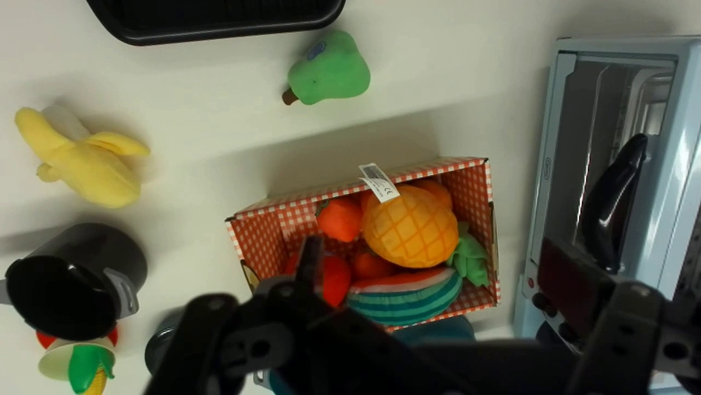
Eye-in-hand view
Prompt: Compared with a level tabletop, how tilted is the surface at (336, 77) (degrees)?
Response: 25

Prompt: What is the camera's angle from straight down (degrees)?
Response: 23

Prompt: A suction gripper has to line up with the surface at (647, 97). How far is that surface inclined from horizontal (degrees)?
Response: 87

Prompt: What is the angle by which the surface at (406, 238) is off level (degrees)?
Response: 12

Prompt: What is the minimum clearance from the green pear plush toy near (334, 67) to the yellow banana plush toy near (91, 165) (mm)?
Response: 159

